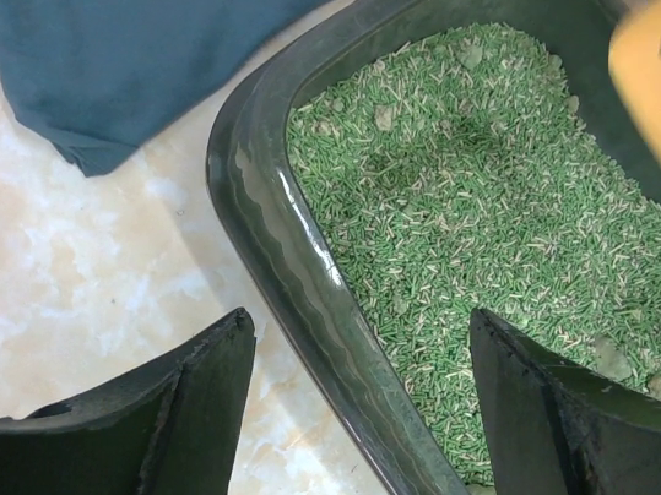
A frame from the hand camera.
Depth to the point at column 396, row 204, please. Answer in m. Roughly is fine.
Maybe 0.27 meters.
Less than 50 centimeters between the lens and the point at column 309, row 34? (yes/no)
yes
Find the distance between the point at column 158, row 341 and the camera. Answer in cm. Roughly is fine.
About 28 centimeters from the camera.
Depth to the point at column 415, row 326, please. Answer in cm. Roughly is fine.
It's about 26 centimeters away.
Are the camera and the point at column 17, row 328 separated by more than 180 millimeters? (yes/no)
yes
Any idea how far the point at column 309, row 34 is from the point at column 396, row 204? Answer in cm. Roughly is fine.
roughly 11 centimeters
